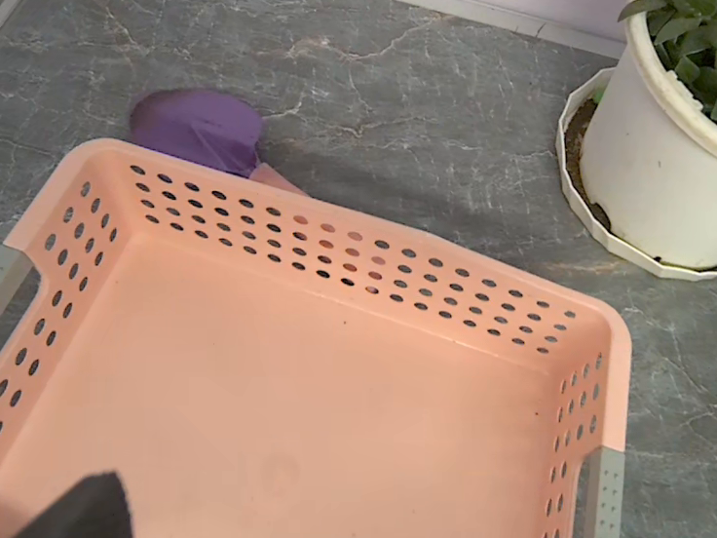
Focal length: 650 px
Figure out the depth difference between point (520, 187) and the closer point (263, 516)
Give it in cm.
8.8
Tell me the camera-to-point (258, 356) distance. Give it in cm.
39.6
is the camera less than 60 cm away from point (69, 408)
yep
